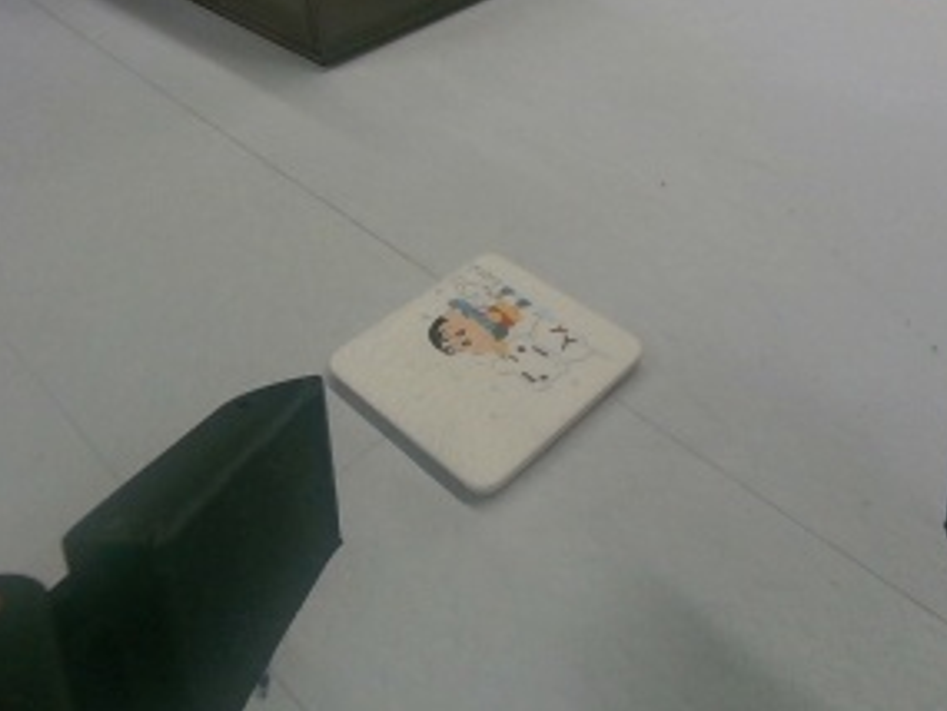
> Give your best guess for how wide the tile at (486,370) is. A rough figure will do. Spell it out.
Six centimetres.
